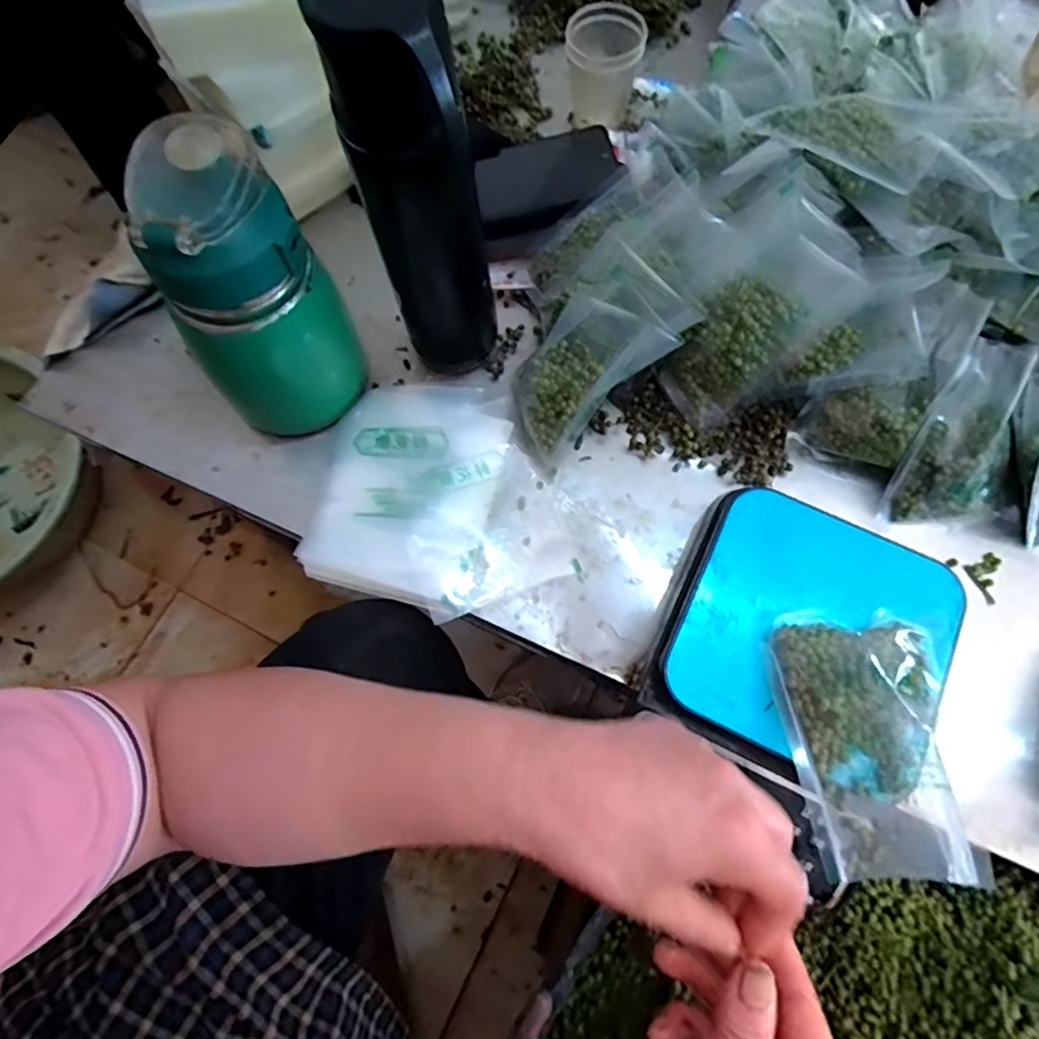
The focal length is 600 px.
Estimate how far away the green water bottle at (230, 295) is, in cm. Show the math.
Edges: (151, 123), (325, 429)
Physical size: about 22.6 cm
Size in the image = sqrt((325 - 151)^2 + (429 - 123)^2) = 352 px
Distance = focal length * physical size / size in the image = 600 * 22.6 / 352 = 38.5 cm
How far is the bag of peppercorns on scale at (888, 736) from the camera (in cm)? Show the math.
Edges: (782, 621), (989, 888)
Physical size: about 17.9 cm
Size in the image = sqrt((989 - 782)^2 + (888 - 621)^2) = 338 px
Distance = focal length * physical size / size in the image = 600 * 17.9 / 338 = 31.8 cm
